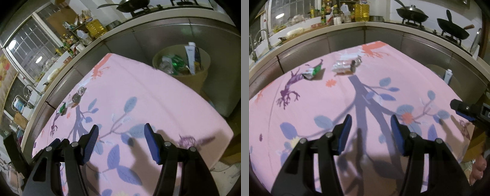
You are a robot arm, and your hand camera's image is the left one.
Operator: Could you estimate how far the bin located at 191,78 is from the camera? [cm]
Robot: 18
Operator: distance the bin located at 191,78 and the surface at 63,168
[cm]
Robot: 45
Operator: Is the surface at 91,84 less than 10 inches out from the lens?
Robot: No
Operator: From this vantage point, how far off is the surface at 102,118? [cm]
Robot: 22
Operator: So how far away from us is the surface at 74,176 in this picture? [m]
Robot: 0.04
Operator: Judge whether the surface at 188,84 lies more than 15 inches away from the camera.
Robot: No
